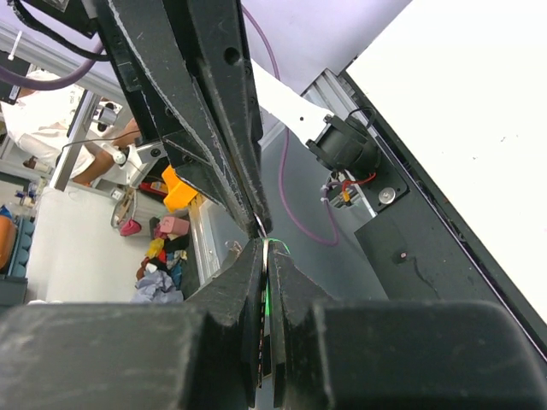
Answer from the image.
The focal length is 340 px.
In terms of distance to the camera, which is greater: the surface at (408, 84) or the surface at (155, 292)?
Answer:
The surface at (155, 292).
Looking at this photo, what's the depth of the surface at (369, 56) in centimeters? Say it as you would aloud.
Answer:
Seventy centimetres.
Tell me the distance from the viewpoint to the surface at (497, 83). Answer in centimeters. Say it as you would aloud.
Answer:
Fifty centimetres.
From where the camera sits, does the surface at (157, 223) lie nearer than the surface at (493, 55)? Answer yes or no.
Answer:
No.
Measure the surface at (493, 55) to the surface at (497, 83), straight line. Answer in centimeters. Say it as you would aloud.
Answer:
Five centimetres.
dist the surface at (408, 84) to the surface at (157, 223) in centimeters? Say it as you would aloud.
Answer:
Two hundred fifty-one centimetres.
